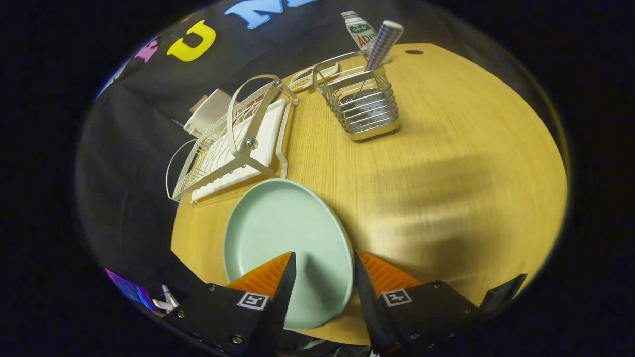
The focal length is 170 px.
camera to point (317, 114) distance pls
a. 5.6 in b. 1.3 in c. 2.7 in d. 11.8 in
d. 11.8 in
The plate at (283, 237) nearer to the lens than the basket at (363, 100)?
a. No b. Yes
a. No
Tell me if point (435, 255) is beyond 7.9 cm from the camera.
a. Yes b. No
a. Yes
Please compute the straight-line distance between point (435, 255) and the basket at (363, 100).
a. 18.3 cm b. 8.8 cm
a. 18.3 cm
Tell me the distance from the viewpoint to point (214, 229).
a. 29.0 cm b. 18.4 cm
a. 29.0 cm
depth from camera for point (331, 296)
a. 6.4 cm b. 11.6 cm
b. 11.6 cm
